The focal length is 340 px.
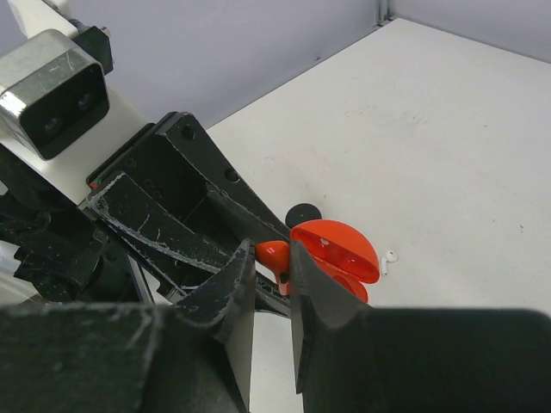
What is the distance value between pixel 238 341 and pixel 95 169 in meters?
0.140

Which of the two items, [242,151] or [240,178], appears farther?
[242,151]

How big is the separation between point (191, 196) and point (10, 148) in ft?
0.286

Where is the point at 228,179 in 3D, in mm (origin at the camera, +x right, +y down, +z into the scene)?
(-27, -17, 190)

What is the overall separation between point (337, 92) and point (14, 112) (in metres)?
0.569

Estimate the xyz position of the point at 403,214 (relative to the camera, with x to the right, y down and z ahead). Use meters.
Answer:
(0.162, 0.007, 0.427)

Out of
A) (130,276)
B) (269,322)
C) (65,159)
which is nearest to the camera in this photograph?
(65,159)

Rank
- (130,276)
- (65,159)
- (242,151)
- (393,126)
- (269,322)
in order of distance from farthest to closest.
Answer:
(242,151) > (393,126) > (130,276) > (269,322) > (65,159)

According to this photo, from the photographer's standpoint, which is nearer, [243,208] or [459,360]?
[459,360]

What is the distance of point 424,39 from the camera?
656 mm

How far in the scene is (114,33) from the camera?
1.810 ft

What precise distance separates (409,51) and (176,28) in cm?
44.0

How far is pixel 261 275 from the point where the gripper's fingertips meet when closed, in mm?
26

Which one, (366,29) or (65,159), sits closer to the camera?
(65,159)

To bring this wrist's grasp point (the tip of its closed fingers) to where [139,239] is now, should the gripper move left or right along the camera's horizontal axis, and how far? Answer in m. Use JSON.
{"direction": "left", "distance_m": 0.064}

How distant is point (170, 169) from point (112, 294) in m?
0.314

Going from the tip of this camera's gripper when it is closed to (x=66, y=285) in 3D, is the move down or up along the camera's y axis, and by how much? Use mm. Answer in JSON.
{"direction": "down", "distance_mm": 64}

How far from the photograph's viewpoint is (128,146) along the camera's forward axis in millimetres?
177

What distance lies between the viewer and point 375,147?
0.509 metres

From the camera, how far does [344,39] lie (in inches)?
31.06

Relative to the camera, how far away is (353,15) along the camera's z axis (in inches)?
30.00

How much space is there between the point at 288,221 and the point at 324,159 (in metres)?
0.134

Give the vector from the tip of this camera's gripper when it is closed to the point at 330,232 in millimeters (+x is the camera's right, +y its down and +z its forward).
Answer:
(27, -6, 11)

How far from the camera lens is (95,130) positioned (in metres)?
0.166

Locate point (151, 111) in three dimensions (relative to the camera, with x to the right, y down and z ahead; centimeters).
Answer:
(-24.8, -19.3, 66.1)

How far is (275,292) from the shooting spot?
6.70 inches

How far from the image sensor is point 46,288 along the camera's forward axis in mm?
346
